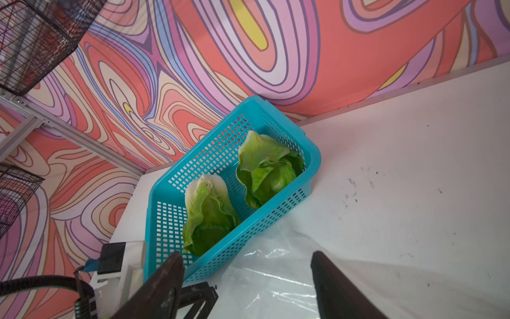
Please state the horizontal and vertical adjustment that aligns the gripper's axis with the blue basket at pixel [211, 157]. 94 mm to the left; 117 mm down.
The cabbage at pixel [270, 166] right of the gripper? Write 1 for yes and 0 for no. 1
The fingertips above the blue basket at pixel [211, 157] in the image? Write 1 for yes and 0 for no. 0.
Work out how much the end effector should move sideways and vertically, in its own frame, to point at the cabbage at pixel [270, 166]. 35 mm to the right; 47 mm down.
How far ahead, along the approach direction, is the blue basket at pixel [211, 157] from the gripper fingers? About 354 mm.
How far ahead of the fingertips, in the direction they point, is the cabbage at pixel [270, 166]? About 182 mm.
